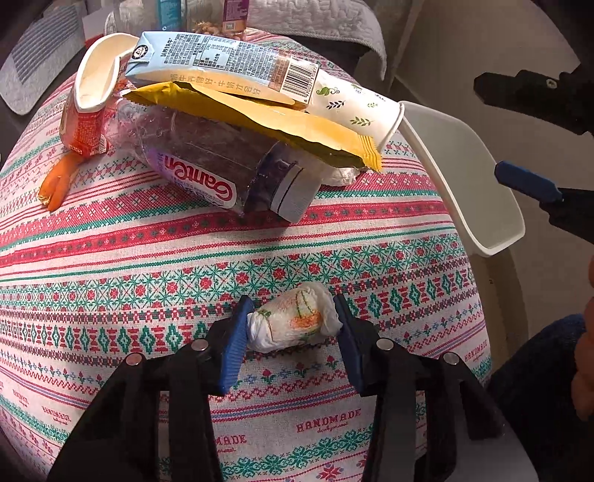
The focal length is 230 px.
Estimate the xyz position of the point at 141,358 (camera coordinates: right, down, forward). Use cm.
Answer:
(-5.6, 4.2, 6.3)

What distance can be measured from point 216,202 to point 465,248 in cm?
22.3

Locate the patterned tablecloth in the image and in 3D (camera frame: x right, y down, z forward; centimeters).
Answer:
[149, 282], at (-8.8, 2.3, 11.9)

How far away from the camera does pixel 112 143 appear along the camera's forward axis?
0.480 feet

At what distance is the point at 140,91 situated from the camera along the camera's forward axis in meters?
0.068

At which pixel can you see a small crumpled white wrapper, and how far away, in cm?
(293, 322), 9.9 cm

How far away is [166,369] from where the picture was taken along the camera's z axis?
0.210 feet

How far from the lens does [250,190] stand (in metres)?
0.111

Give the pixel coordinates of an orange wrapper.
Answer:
(59,182)

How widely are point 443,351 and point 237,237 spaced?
0.172 meters

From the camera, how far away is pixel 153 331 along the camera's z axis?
109mm

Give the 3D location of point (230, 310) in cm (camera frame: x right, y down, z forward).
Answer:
(-3.5, 3.7, 12.2)

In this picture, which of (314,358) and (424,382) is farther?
(314,358)

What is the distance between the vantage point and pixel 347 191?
166 millimetres

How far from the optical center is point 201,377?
0.202 ft

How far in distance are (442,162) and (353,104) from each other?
1.082 ft

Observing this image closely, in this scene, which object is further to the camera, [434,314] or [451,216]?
[451,216]

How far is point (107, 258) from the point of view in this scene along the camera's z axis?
0.118 metres

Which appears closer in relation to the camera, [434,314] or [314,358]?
[314,358]

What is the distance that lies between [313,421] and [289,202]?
0.128 metres
